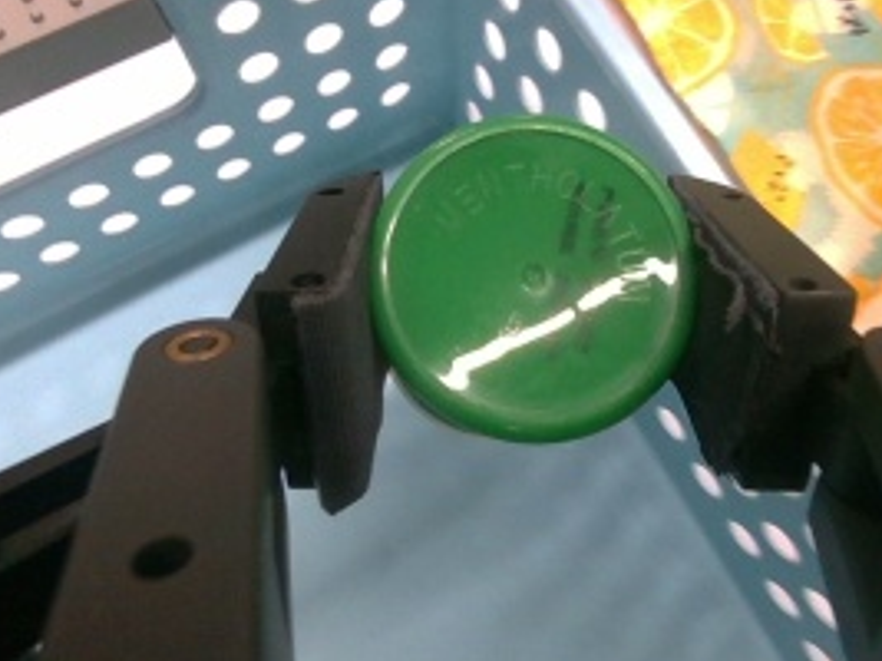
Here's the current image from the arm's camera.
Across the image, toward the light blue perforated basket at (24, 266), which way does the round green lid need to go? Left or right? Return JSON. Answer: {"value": "left"}
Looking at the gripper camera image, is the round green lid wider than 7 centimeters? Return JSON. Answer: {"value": false}
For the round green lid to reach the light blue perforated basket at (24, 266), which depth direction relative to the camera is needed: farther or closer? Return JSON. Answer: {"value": "farther"}
